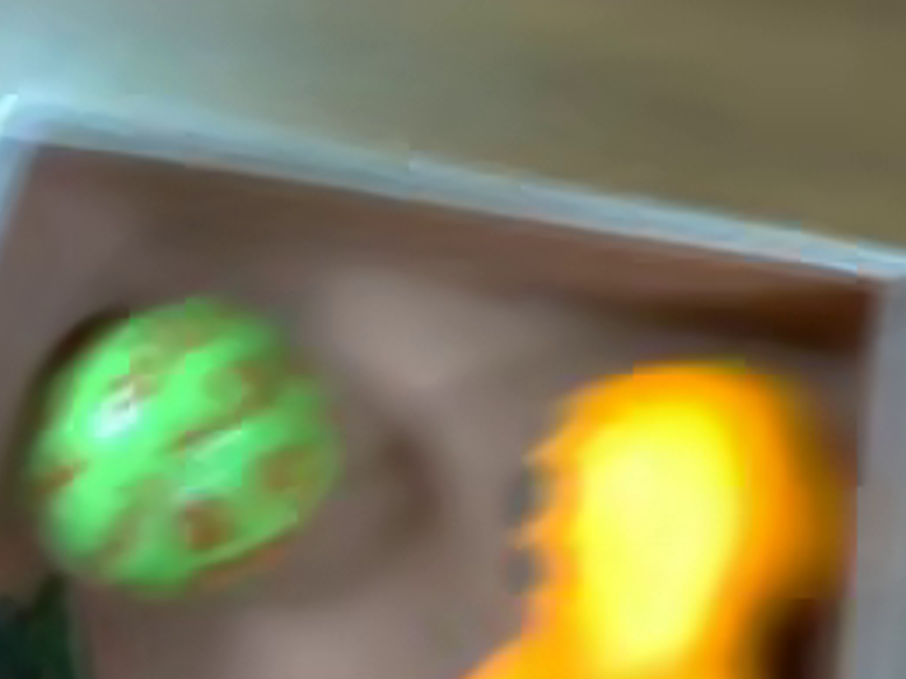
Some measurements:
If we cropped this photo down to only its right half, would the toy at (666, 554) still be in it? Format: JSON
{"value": "yes"}
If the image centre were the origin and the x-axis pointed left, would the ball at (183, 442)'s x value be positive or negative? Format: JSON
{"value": "positive"}
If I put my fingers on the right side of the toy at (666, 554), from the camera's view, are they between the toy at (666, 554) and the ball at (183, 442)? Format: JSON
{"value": "no"}
